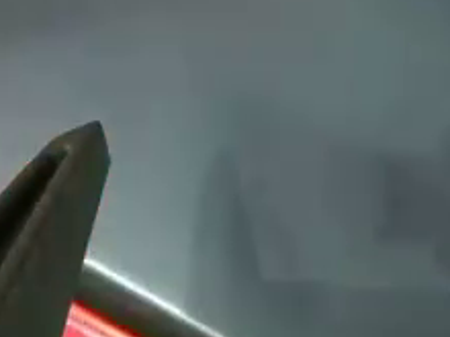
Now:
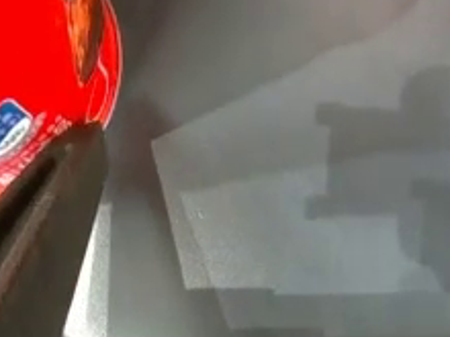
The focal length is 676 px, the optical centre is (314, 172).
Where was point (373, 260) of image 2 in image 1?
[49, 38]
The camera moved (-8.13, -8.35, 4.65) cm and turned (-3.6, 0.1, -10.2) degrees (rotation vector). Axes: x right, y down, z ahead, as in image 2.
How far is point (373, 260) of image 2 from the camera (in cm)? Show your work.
Same point in image 1: (49, 38)
Lens distortion: small
Corrected for the turn = (49, 38) rotated by (3.6, -0.1, 10.2) degrees = (75, -53)
Shift in y = -53 - 260 = -313 px
Pixels from centre = -53 - 172 = -225 px
Depth = (focal length × move down - pixels from centre × move ahead) / shift = (676 × (-8.35) - (-225) × 4.65) / (-313) = (-5644.6 - (-1046.25)) / (-313) = -4598.35 / (-313) = 14.7 cm
